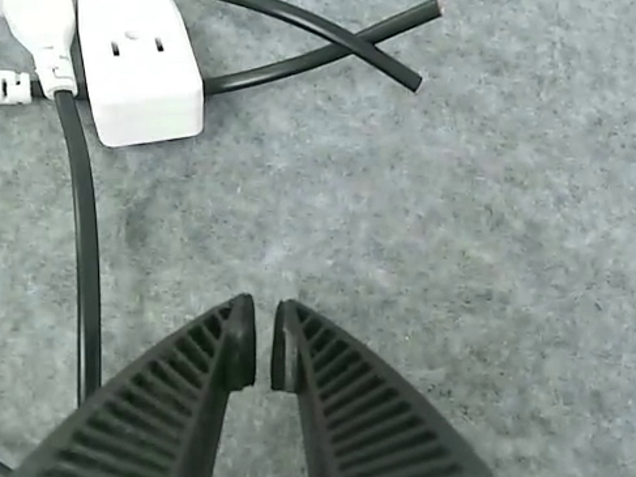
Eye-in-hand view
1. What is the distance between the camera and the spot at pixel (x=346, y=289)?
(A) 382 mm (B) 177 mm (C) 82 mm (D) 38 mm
B
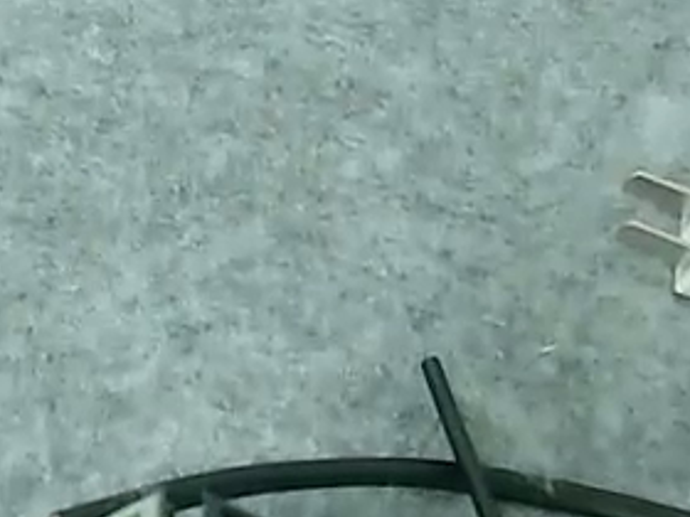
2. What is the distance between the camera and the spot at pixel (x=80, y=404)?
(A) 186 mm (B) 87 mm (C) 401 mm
A
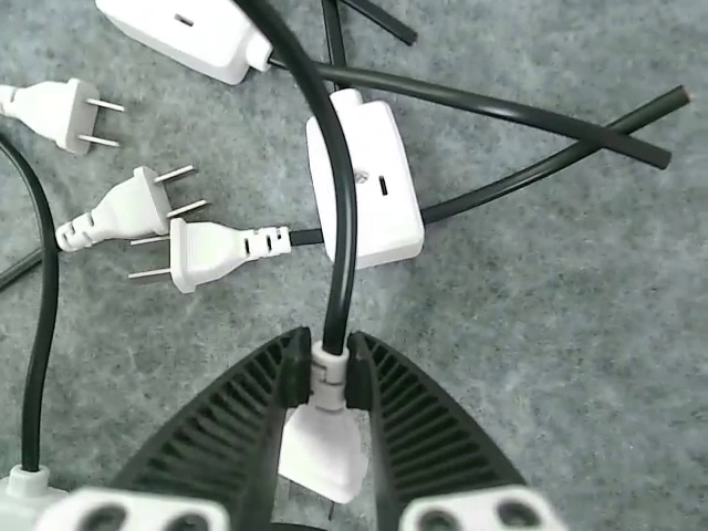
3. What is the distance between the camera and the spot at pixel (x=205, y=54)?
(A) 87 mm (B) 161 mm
B
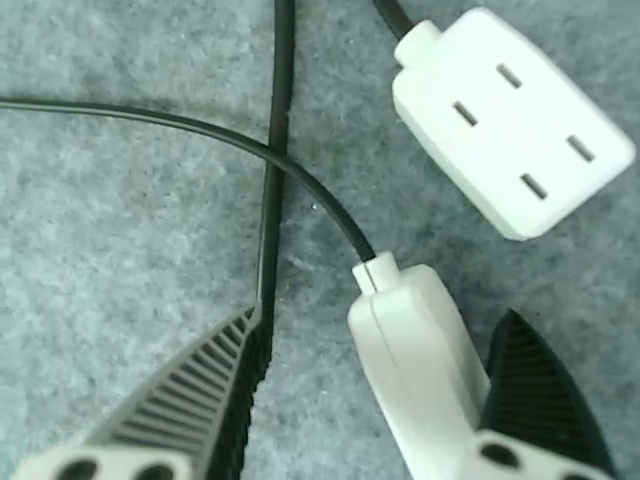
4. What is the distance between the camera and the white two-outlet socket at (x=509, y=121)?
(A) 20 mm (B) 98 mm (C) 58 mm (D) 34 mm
B
